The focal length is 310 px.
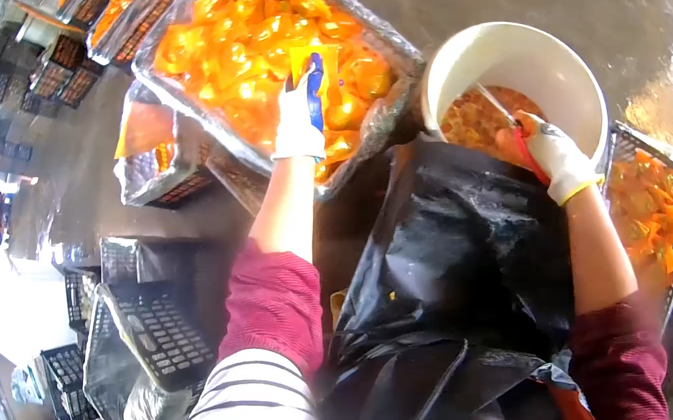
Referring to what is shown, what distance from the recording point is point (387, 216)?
0.366 m

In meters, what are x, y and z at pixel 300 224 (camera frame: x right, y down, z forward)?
(-0.042, 0.016, 0.362)

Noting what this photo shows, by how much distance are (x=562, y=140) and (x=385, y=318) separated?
1.044ft

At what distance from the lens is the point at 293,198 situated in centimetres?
36.5

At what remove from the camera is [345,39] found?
1.708 feet

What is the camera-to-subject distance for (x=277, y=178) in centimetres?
36.8

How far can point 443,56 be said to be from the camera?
17.66 inches

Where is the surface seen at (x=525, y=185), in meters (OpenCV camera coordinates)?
(0.226, -0.032, 0.321)

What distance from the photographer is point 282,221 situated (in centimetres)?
34.6

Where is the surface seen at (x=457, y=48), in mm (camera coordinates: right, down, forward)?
(201, -285, 452)

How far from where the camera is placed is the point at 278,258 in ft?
0.995

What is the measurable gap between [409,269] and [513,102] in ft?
1.634

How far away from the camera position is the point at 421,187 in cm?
33.9

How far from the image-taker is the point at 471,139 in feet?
2.085

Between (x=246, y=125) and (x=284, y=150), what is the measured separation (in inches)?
6.96

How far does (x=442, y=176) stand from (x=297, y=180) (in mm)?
173
